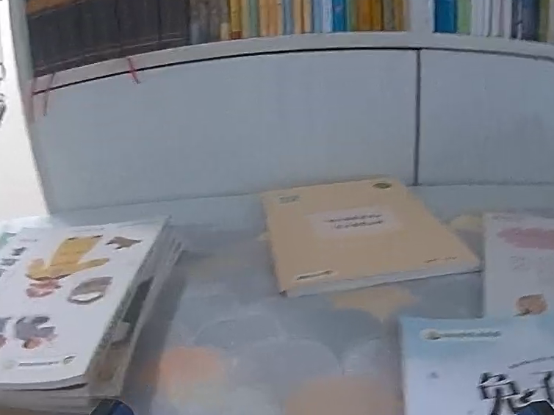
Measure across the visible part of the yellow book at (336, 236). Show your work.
Real size: about 16.6 cm
Edges: (269, 245), (442, 223)
Size in the image = sqrt((442 - 269)^2 + (245 - 223)^2) = 174 px
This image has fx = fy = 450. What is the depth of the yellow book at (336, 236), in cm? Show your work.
Distance = focal length * real size / size in the image = 450 * 16.6 / 174 = 42.9 cm
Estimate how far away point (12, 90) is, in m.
1.734
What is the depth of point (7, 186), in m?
1.766
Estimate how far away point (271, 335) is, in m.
0.291
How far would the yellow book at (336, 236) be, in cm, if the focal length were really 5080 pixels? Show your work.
Distance = focal length * real size / size in the image = 5080 * 16.6 / 174 = 484.6 cm
